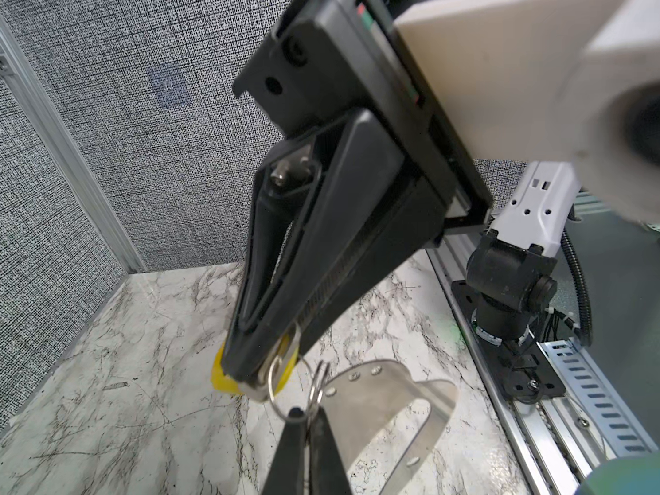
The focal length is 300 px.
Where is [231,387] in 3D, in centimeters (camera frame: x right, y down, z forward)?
(-3.3, 4.4, 9.5)

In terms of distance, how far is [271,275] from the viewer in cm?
10.6

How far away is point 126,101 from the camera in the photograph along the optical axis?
55.7cm

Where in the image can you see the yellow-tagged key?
[223, 377]

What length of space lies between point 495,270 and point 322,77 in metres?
0.359

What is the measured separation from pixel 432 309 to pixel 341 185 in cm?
46.9

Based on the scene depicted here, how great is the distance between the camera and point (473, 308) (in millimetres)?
485

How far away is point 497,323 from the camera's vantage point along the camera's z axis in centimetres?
42.1

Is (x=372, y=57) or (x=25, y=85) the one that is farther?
(x=25, y=85)

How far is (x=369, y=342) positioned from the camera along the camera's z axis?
469 millimetres

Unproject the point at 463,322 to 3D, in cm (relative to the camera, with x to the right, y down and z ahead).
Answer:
(20.2, 10.9, 47.4)

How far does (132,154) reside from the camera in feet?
2.006

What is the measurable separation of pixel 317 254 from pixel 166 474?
0.422 meters

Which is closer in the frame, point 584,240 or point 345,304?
point 345,304

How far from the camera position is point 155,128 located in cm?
58.4

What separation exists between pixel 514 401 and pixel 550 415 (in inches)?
1.38

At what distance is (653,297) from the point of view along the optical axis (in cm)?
48.1

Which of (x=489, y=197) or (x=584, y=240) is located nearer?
(x=489, y=197)
